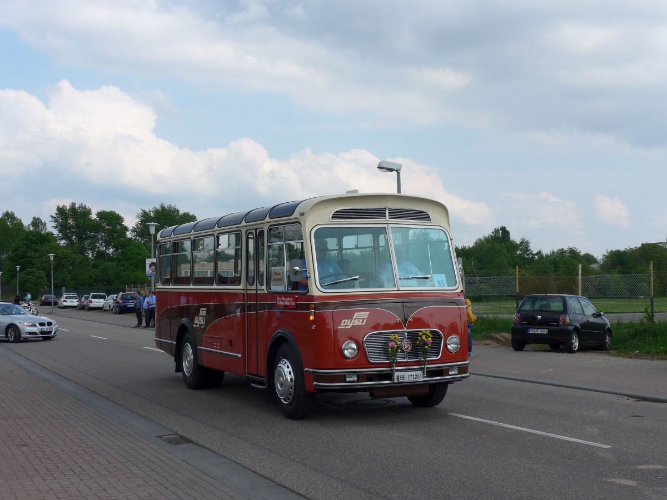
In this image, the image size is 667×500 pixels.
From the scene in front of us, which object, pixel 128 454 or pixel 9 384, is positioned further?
pixel 9 384

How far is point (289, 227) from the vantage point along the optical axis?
9422 millimetres

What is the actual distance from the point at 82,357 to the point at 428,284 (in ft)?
41.7

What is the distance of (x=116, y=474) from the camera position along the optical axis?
6.56 m

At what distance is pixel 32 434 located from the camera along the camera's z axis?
8.51 meters

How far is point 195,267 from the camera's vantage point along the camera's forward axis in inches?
493

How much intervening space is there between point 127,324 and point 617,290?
26.6m

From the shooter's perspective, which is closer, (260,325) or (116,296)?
(260,325)

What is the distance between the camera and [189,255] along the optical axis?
1284 cm

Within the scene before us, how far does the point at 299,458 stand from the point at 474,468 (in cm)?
172

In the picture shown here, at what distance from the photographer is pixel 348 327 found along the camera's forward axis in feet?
28.1

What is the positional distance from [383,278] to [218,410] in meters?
3.20

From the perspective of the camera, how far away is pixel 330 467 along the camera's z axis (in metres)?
6.70

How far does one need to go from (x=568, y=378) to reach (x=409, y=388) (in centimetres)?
584

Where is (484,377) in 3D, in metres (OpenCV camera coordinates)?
(2.96, 2.50, 14.00)

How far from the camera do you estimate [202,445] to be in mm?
7832

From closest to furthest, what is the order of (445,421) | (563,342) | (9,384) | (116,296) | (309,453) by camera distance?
1. (309,453)
2. (445,421)
3. (9,384)
4. (563,342)
5. (116,296)

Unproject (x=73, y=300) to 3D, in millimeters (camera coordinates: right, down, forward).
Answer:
(-27616, 5335, 75688)

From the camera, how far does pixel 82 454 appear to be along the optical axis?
292 inches

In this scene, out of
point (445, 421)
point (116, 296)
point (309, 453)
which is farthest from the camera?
point (116, 296)

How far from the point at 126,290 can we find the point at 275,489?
64.8 m

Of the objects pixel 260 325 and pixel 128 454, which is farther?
pixel 260 325

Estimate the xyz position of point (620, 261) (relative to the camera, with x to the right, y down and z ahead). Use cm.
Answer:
(1028, 43, 2555)
